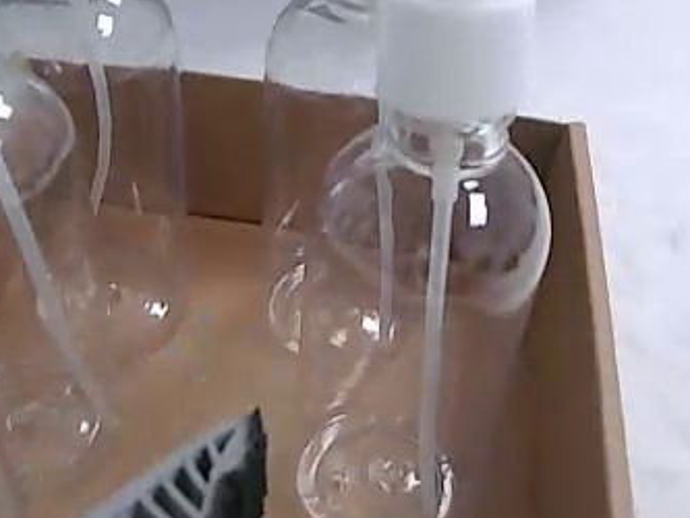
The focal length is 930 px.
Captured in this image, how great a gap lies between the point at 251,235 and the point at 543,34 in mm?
172

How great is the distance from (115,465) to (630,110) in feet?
0.732

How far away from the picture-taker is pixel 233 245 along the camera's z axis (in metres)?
0.275

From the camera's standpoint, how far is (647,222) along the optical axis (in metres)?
0.292

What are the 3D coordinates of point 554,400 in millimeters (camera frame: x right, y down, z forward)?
(45, 31, 204)

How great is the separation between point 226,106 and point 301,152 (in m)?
0.048

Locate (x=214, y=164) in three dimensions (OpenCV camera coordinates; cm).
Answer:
(-3.9, -2.8, 27.6)

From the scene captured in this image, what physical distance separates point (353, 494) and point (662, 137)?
0.185m

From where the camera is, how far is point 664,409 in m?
0.239

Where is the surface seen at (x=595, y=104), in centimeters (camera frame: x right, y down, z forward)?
(9.2, -5.7, 34.3)

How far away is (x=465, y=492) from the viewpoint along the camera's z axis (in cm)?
21.3

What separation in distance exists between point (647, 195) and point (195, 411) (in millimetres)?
163

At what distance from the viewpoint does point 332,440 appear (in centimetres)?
22.1

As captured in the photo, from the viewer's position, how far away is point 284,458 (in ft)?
0.720

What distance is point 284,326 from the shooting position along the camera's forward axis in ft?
0.820

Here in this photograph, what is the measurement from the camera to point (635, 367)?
24.8cm

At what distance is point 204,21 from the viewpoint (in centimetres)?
38.5
